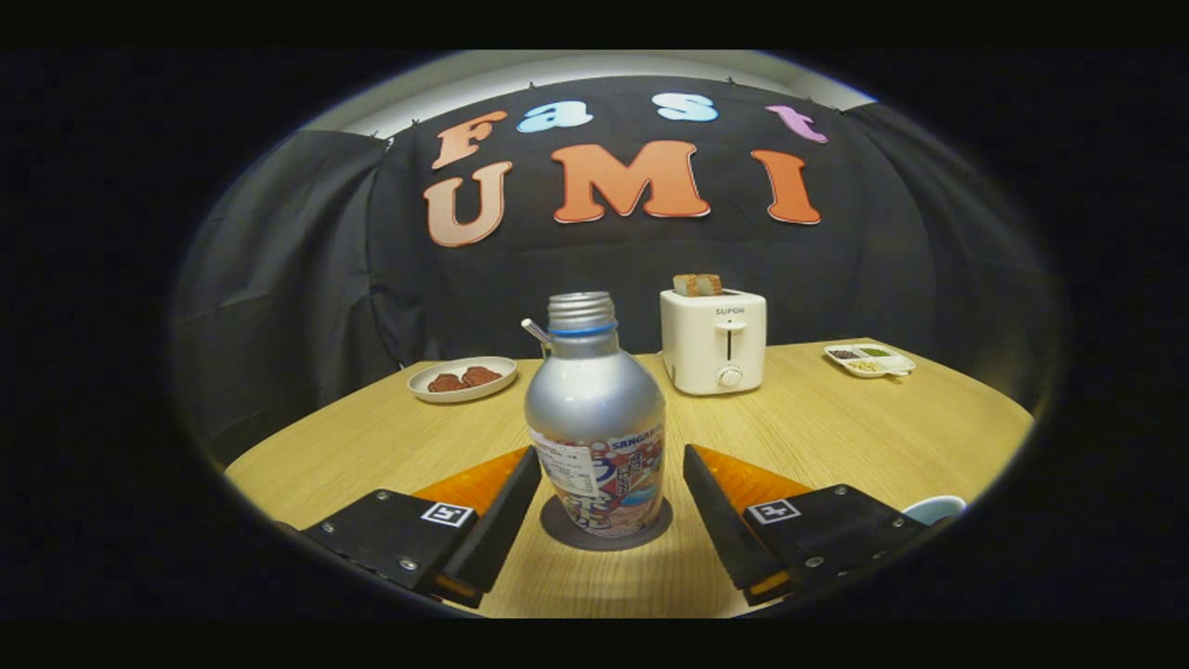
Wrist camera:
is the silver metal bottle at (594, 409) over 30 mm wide Yes
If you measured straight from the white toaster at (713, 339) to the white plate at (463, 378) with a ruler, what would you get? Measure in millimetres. 449 mm
